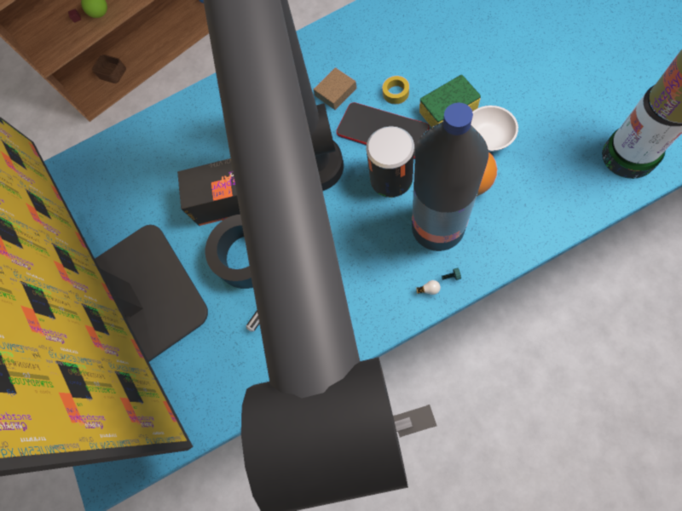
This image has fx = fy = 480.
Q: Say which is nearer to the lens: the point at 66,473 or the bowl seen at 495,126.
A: bowl seen at 495,126
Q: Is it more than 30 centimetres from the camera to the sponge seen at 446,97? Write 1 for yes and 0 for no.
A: 1
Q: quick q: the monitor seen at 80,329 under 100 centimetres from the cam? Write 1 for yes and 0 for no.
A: 1
